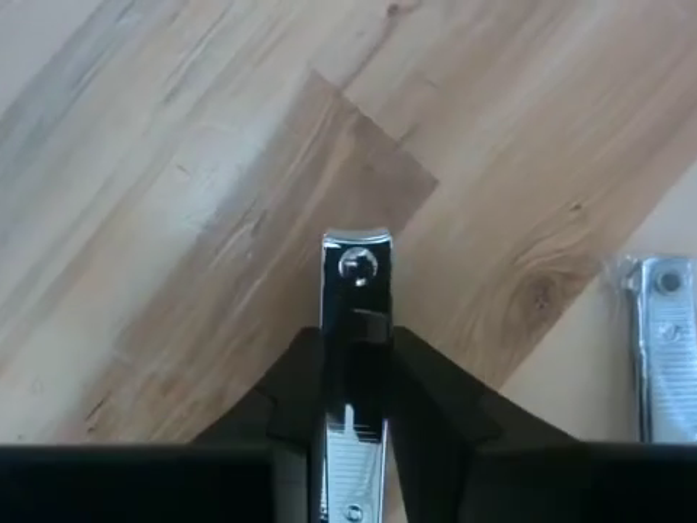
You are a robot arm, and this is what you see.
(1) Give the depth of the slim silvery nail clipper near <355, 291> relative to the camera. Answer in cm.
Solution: Around 10.2 centimeters.
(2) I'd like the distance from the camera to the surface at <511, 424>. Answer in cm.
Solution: 6.4 centimeters or so.
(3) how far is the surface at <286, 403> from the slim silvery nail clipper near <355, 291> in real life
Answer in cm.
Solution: They're about 3.8 centimeters apart.
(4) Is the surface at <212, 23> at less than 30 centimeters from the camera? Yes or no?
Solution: yes
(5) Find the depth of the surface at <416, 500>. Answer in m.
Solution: 0.079 meters.
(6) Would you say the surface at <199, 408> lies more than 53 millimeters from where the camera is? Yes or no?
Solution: yes
